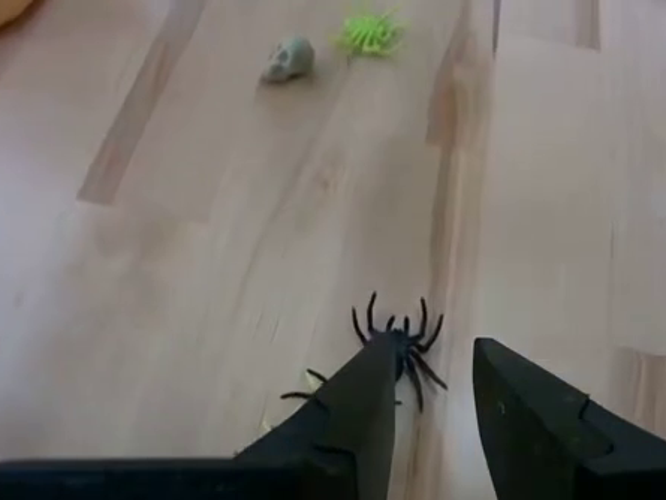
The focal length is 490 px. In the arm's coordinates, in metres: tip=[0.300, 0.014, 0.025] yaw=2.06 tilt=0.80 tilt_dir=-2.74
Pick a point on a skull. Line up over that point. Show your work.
Skull: pixel (286, 62)
Spot straight below the gripper: (418, 390)
Gap right in the picture ≈ -0.047 m
Gap up in the picture ≈ 0.117 m
Picture right, in the arm's axes = (cos(yaw), sin(yaw)) = (cos(2.06), sin(2.06)) = (-0.470, 0.883)
Picture up, in the arm's axes = (-sin(yaw), cos(yaw)) = (-0.883, -0.470)
Move = gap right × picture right + gap up × picture up = -0.047 × (-0.470, 0.883) + 0.117 × (-0.883, -0.470) = (-0.081, -0.096) m
Target = tip + move = (0.300, 0.014) + (-0.081, -0.096) = (0.219, -0.082) m
Distance to move = √((-0.081)² + (-0.096)²) = 0.126 m
Lined up to begin with (within 0.02 m)? 0.126 ≥ 0.02, so no
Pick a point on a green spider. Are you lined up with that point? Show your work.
Green spider: pixel (374, 32)
Spot straight below the gripper: (418, 390)
Gap right in the picture ≈ -0.014 m
Gap up in the picture ≈ 0.140 m
Picture right, in the arm's axes = (cos(yaw), sin(yaw)) = (cos(2.06), sin(2.06)) = (-0.470, 0.883)
Picture up, in the arm's axes = (-sin(yaw), cos(yaw)) = (-0.883, -0.470)
Move = gap right × picture right + gap up × picture up = -0.014 × (-0.470, 0.883) + 0.140 × (-0.883, -0.470) = (-0.117, -0.078) m
Target = tip + move = (0.300, 0.014) + (-0.117, -0.078) = (0.183, -0.064) m
Distance to move = √((-0.117)² + (-0.078)²) = 0.141 m
Lined up (within 0.02 m)? 0.141 ≥ 0.02, so no
